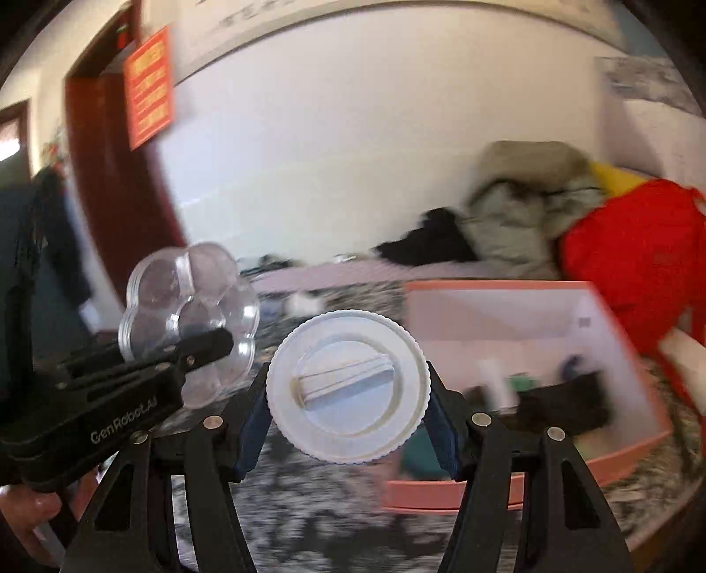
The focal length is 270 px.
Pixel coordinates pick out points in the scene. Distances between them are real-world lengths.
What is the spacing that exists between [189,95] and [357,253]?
937 millimetres

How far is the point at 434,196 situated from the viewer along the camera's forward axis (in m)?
0.783

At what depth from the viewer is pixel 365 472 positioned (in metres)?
0.305

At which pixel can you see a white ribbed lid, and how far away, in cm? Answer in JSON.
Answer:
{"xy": [348, 388], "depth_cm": 9.1}

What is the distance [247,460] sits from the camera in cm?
6.8

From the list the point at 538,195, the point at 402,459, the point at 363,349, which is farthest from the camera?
the point at 538,195

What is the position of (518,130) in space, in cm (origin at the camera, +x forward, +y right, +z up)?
(59.4, 53.4, 53.0)

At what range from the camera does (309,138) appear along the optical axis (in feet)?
2.468

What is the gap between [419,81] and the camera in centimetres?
58.9

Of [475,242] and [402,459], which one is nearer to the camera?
[402,459]

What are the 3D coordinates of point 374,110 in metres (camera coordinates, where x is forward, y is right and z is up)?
(0.670, 0.083, 0.571)

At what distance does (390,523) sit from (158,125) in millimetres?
1357

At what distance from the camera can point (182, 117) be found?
741mm

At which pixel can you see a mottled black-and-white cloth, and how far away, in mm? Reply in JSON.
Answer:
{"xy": [308, 520], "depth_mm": 253}

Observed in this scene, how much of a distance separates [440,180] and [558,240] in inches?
16.37

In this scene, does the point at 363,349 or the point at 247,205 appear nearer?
the point at 363,349

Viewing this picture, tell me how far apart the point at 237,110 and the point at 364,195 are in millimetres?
559

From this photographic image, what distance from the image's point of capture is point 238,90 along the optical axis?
26.66 inches

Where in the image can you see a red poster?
[149, 88]

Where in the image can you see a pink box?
[520,485]

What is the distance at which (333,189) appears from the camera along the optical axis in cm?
83.4
